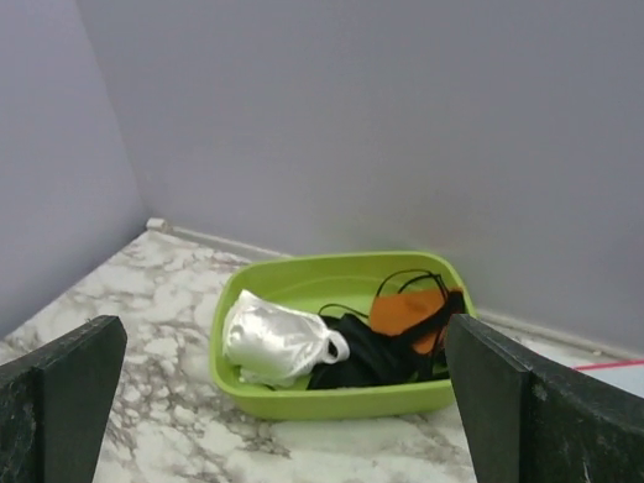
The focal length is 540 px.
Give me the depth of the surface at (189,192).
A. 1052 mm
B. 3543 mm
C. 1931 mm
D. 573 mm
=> A.
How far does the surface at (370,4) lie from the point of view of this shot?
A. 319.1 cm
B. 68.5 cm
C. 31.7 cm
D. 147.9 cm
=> B.
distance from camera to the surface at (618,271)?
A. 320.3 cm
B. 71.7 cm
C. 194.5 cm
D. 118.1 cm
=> B.
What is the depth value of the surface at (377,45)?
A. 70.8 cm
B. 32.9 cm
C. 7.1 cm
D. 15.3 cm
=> A.
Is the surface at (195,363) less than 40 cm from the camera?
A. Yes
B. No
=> B.
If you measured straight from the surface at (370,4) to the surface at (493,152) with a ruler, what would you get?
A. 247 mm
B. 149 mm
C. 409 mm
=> A.
